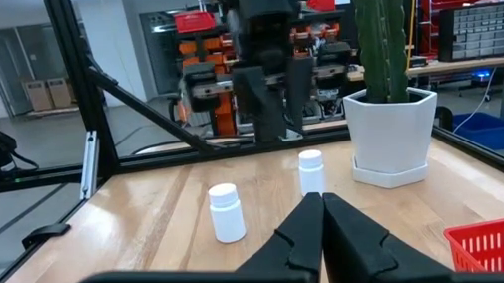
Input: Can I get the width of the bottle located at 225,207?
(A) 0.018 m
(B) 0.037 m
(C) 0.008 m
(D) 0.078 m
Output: B
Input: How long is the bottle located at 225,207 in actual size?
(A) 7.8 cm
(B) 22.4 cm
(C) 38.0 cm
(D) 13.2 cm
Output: A
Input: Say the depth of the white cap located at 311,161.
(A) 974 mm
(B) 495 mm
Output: B
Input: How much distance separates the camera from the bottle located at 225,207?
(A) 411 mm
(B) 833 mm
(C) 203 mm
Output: A
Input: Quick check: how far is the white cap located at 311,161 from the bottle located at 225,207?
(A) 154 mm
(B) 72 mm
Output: A
